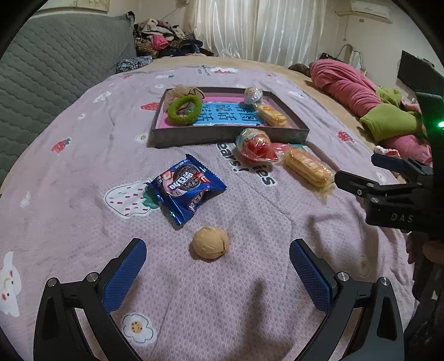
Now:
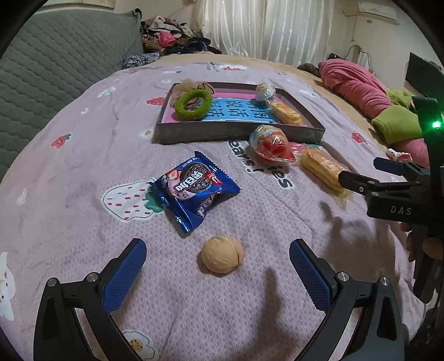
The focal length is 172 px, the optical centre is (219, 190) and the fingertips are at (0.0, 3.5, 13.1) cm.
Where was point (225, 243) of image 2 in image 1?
[212, 232]
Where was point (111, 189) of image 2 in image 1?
[112, 189]
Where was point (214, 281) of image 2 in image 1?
[204, 265]
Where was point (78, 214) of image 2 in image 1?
[82, 213]
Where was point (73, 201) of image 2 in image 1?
[76, 202]
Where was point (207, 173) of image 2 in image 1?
[197, 173]
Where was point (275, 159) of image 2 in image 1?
[259, 159]
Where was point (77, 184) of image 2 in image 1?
[79, 187]
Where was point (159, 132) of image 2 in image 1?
[154, 137]
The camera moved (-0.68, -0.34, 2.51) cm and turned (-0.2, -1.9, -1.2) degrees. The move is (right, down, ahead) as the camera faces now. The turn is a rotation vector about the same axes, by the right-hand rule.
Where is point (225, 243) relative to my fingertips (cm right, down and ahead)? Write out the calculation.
Match in image 1: (212, 232)
Lens distortion: small
Without the rotation = (212, 232) rotated by (0.2, 1.9, 1.2) degrees = (217, 231)
Parallax in y = 231 − 243 = -12 px
Pixels from centre = 231 − 190 = 41 px
Depth = (focal length × move down − pixels from centre × move ahead) ÷ parallax = (172 × (-0.34) − 41 × 2.51) ÷ (-12) = (-58.48 − 102.91) ÷ (-12) = -161.39 ÷ (-12) = 13.4 cm
Right of the camera ≈ 0.5 cm
Down from the camera ≈ 4.4 cm
Offset = (right, down, depth) − fingertips = (0.5, 4.4, 13.4) − (0.0, 3.5, 13.1) = (0.5, 0.9, 0.3) cm
Would the fingertips close on that exact spot? yes
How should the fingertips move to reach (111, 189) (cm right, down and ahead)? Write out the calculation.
Match in image 1: (112, 189)
Lens distortion: too large to triangulate
Estimated depth ≈ 17.2 cm
Right of the camera ≈ -12.6 cm
Down from the camera ≈ -0.1 cm
Offset = (right, down, depth) − fingertips = (-12.6, -0.1, 17.2) − (0.0, 3.5, 13.1) = (-12.6, -3.6, 4.1) cm
Would the fingertips close on that exact spot? no
